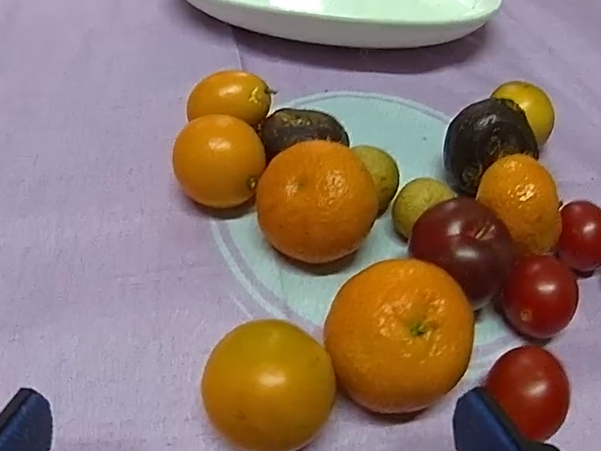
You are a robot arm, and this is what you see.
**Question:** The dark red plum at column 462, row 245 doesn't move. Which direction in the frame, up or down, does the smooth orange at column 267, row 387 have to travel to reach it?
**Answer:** Up.

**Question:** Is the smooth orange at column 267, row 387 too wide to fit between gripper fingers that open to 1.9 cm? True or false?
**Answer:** True.

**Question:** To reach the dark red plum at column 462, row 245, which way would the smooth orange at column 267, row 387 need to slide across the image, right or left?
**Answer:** Right.

